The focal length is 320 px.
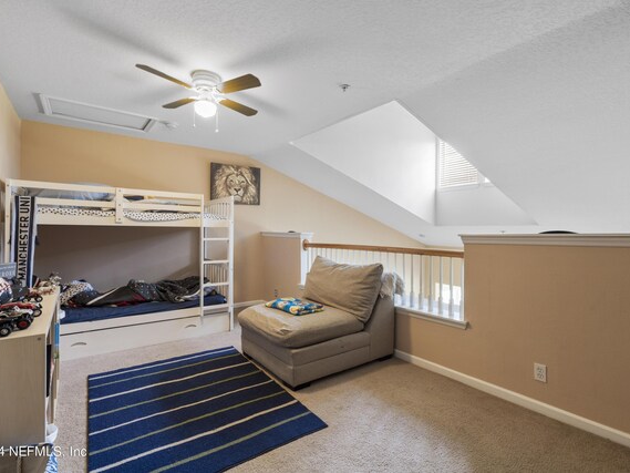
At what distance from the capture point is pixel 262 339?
275 cm

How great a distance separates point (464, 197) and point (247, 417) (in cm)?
422

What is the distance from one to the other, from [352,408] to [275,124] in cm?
284

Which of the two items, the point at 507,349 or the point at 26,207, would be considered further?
the point at 26,207

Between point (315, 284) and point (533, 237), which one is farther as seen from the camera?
point (315, 284)

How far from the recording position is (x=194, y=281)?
414cm

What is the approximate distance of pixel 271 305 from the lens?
3075mm

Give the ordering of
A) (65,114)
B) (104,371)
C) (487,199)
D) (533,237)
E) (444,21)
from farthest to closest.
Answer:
1. (487,199)
2. (65,114)
3. (104,371)
4. (533,237)
5. (444,21)

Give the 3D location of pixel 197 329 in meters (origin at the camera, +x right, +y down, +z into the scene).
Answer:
(-1.32, 1.05, 3.67)

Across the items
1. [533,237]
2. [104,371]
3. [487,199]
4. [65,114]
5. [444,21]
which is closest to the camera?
[444,21]

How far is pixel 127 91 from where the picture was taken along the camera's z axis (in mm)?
2795

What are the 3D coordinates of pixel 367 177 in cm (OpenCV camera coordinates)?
(75, -84, 463)

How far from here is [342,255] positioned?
152 inches

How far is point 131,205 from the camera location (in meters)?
3.26

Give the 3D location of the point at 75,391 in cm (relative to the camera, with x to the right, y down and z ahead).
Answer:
(-176, 114, 242)

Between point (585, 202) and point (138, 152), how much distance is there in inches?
205

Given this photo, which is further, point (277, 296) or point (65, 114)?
point (277, 296)

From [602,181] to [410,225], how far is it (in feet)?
9.23

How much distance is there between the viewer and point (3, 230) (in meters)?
2.83

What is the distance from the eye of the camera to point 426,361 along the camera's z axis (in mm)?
2770

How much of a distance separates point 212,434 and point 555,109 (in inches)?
133

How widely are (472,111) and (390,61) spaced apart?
106 centimetres

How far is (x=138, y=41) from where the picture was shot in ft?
6.75
